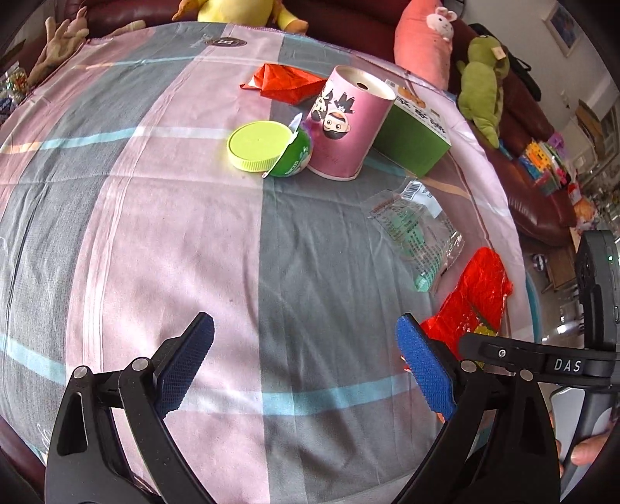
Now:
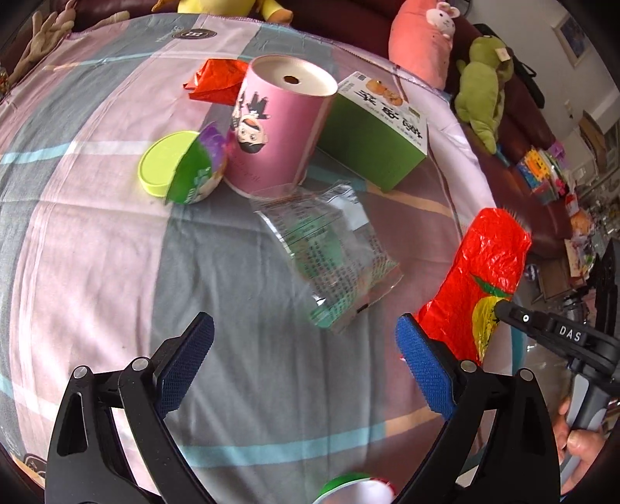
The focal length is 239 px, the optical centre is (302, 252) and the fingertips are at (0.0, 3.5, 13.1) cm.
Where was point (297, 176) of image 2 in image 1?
[361, 161]
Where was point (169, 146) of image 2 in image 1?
[252, 132]
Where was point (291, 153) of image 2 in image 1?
[363, 143]
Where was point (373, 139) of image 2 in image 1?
[410, 135]
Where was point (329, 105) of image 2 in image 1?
[390, 107]
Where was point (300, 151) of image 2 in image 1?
[368, 141]
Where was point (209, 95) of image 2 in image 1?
[274, 94]
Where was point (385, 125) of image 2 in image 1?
[420, 123]
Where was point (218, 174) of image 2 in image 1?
[311, 153]
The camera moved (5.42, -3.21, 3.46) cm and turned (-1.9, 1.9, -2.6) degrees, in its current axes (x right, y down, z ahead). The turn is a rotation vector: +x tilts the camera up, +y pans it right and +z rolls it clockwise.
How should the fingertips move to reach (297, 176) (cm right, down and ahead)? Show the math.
In image 1: (361, 161)
Lens distortion: too large to triangulate
Depth by eye ≈ 16.3 cm
Right of the camera = (x − centre x) × depth / focal length = (297 − 302) × 16.3 / 239 = -0.3 cm
Down from the camera = (y − centre y) × depth / focal length = (176 − 252) × 16.3 / 239 = -5.2 cm
From the fingertips = (right, down, depth) − fingertips = (-0.3, -5.2, 16.3) − (0.0, 3.5, 13.1) = (-0.3, -8.7, 3.2) cm
Would the fingertips close on that exact spot? no
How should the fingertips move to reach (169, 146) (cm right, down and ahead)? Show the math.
In image 1: (252, 132)
Lens distortion: too large to triangulate
Depth by eye ≈ 14.2 cm
Right of the camera ≈ -9.7 cm
Down from the camera ≈ -7.7 cm
From the fingertips = (right, down, depth) − fingertips = (-9.7, -7.7, 14.2) − (0.0, 3.5, 13.1) = (-9.7, -11.2, 1.1) cm
Would the fingertips close on that exact spot? no
